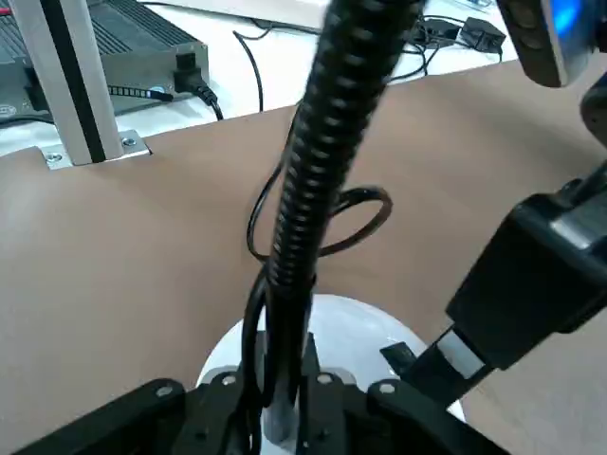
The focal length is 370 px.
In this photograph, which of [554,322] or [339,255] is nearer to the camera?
[554,322]

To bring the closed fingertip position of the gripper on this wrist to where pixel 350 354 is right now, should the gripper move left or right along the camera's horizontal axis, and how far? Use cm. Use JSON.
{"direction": "right", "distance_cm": 3.3}

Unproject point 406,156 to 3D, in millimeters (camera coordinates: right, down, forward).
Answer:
(107, -81, 390)

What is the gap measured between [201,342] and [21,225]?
15.8 centimetres

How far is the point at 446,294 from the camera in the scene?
264 mm

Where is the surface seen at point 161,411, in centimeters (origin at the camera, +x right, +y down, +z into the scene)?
(-3.9, 4.9, 9.9)

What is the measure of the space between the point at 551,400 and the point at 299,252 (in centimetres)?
22.7

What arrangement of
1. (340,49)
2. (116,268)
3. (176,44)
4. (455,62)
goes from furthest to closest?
(455,62)
(176,44)
(116,268)
(340,49)

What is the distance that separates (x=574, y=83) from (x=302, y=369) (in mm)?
774

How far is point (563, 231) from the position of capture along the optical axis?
0.092m

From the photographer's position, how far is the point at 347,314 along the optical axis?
223mm

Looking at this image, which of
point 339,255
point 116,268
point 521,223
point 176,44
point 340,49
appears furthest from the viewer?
point 176,44

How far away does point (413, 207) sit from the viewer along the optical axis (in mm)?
331

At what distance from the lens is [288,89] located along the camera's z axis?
47.5 cm

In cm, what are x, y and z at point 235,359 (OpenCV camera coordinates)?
(-3.8, 6.9, 19.9)

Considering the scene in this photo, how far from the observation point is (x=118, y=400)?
0.327 feet

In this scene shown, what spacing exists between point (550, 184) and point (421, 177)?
14.9 centimetres

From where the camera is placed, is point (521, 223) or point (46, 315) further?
point (46, 315)

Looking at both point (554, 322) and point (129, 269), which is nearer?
point (554, 322)

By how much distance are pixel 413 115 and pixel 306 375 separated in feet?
1.377

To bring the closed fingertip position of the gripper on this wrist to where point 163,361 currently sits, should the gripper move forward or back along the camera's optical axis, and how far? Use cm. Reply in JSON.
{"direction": "forward", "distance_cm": 4.5}

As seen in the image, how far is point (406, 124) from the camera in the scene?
441mm

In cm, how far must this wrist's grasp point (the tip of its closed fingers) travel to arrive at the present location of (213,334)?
7.7

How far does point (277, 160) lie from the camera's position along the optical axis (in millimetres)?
351

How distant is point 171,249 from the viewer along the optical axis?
0.843 feet

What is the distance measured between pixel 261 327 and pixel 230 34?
0.579 meters

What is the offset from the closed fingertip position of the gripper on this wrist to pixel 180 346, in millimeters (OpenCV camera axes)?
(-63, 14, 53)
